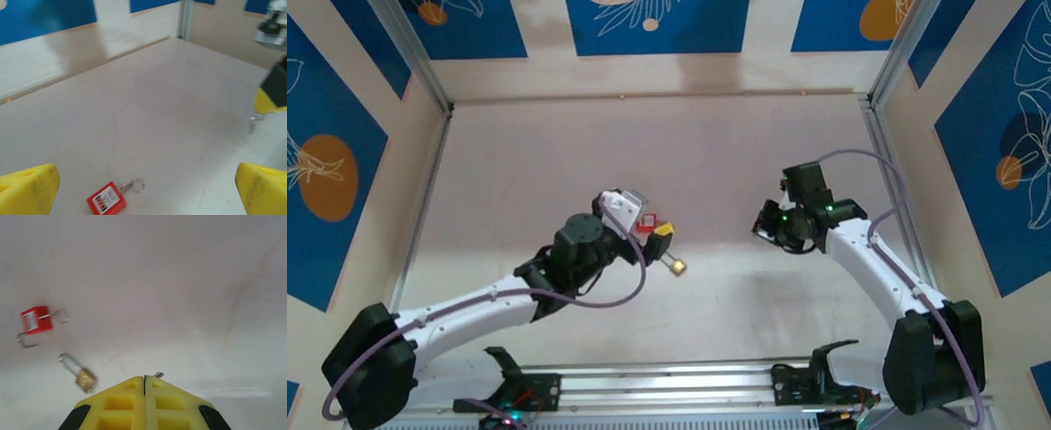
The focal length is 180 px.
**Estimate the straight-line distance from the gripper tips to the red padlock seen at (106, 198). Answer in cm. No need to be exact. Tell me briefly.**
The fingertips are 19 centimetres from the red padlock seen at (106, 198).

